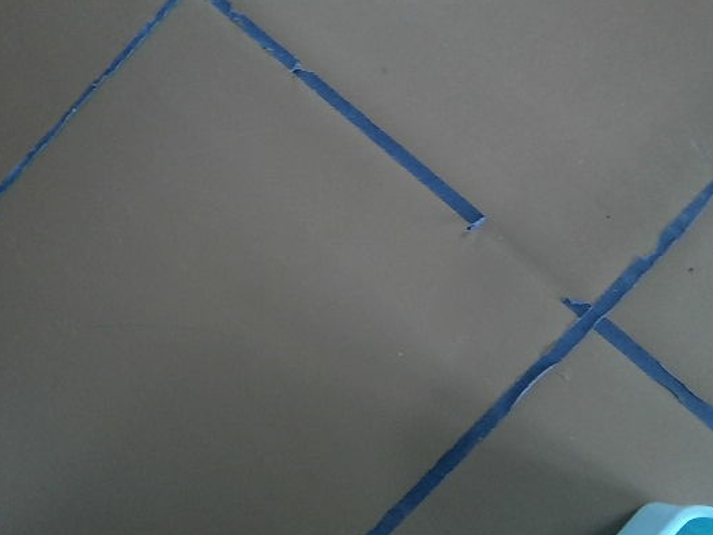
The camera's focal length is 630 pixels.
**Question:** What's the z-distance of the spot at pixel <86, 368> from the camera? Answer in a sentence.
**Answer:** I'd say 45.3cm.

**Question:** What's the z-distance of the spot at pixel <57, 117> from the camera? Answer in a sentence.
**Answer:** I'd say 51.0cm.

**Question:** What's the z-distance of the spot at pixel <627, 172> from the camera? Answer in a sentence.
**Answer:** I'd say 38.6cm.

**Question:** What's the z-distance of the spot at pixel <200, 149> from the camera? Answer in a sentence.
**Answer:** I'd say 46.8cm.

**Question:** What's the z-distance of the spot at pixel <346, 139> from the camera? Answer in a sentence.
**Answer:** I'd say 43.9cm.

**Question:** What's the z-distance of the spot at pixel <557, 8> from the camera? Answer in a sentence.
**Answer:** I'd say 42.0cm.

